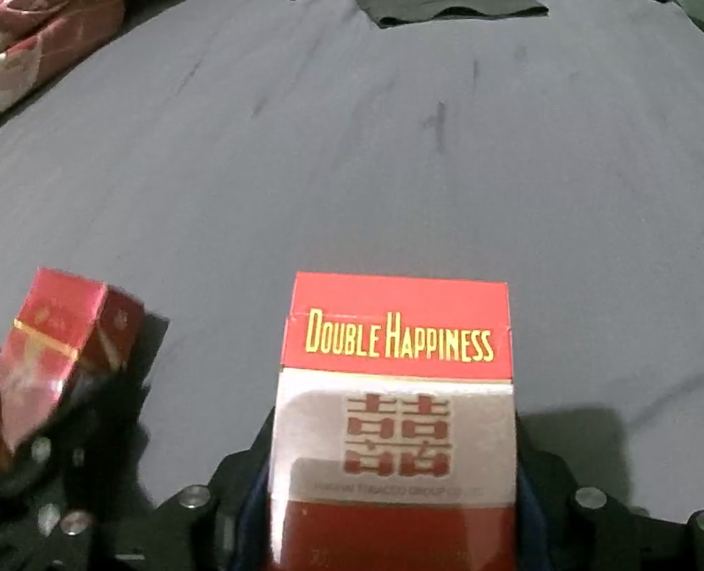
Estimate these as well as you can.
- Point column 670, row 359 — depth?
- about 112 millimetres
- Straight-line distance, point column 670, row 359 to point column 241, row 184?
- about 187 millimetres
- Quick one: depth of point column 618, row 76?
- about 199 millimetres
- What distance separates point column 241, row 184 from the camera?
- about 188 millimetres
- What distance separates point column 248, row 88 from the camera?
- about 236 millimetres
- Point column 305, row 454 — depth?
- about 86 millimetres
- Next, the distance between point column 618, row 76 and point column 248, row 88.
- about 225 millimetres
